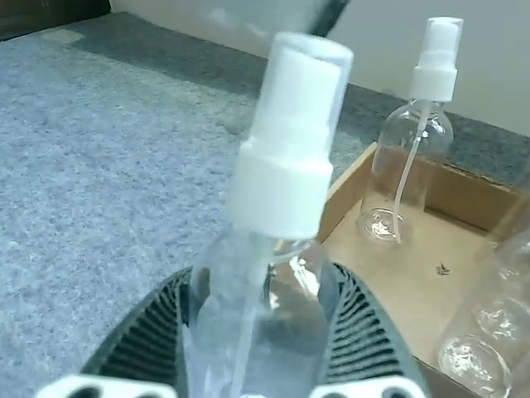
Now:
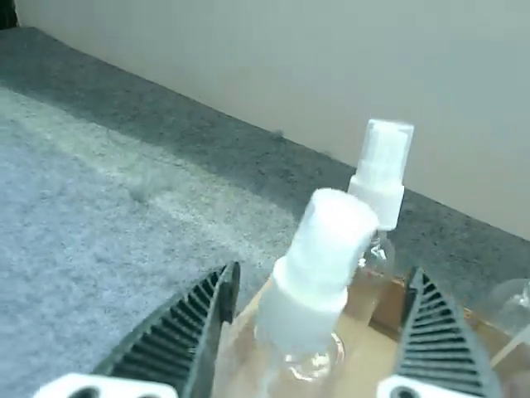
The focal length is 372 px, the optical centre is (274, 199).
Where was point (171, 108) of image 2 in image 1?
[247, 65]
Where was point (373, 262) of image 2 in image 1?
[433, 135]
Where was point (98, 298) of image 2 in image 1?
[216, 195]
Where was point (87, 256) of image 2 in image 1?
[202, 170]
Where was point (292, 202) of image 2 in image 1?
[360, 131]
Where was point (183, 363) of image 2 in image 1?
on the gripper
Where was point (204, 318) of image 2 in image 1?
on the gripper
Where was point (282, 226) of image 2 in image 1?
[352, 148]
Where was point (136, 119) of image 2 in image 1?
[220, 76]
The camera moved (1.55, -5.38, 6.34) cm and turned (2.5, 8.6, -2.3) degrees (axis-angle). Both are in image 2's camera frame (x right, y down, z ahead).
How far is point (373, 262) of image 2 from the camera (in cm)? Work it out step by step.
Same point in image 1: (433, 135)
Lens distortion: small
Corrected for the turn = (433, 135) rotated by (-2.5, -8.6, 2.3) degrees = (372, 159)
Disparity in y = 159 - 262 = -103 px
Pixels from centre = 159 - 199 = -40 px
Depth = (focal length * move down - pixels from centre * move ahead) / disparity = (372 * (-5.38) - (-40) * 6.34) / (-103) = (-2001.36 - (-253.6)) / (-103) = -1747.76 / (-103) = 17.0 cm
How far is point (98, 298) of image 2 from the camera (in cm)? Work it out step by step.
Same point in image 1: (216, 195)
Lens distortion: small
Corrected for the turn = (216, 195) rotated by (-2.5, -8.6, 2.3) degrees = (157, 208)
Disparity in y = 208 - 298 = -90 px
Pixels from centre = 208 - 199 = 9 px
Depth = (focal length * move down - pixels from centre * move ahead) / disparity = (372 * (-5.38) - 9 * 6.34) / (-90) = (-2001.36 - 57.06) / (-90) = -2058.42 / (-90) = 22.9 cm
